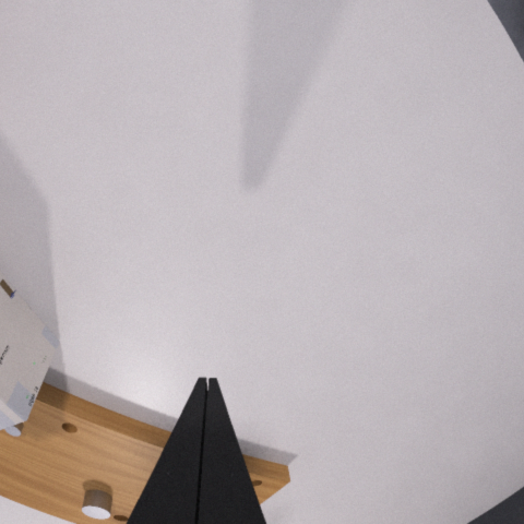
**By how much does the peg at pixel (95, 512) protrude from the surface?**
1.4 centimeters

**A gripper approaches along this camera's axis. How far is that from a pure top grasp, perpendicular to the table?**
29 degrees

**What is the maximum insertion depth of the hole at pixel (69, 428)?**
0.4 centimeters

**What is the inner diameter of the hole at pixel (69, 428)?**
0.9 centimeters

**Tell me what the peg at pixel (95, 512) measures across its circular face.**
2.0 centimeters

